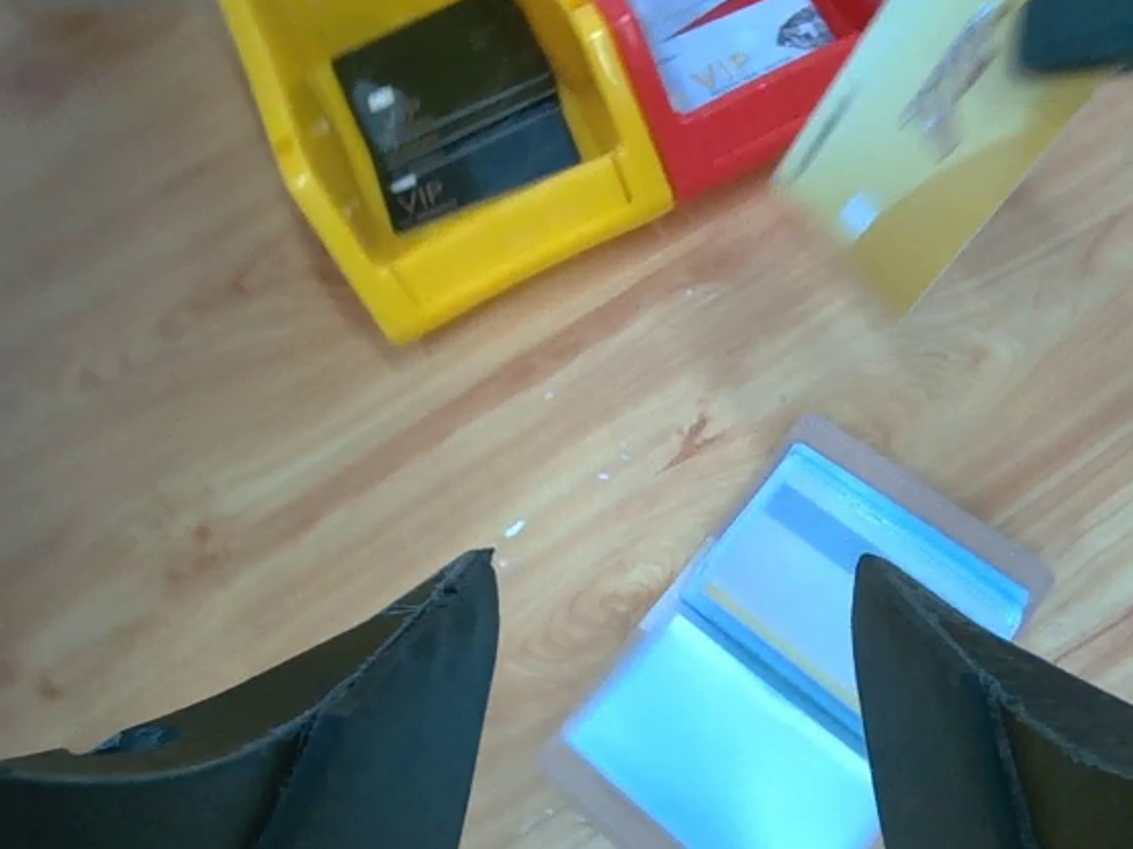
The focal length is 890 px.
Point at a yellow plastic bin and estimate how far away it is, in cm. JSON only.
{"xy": [305, 15], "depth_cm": 38.2}
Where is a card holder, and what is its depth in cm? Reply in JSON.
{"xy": [710, 766], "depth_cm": 27.4}
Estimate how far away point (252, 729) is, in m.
0.076
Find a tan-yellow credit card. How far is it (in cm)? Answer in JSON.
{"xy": [933, 127], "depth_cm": 19.5}
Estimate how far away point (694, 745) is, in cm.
27.7
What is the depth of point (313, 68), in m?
0.397
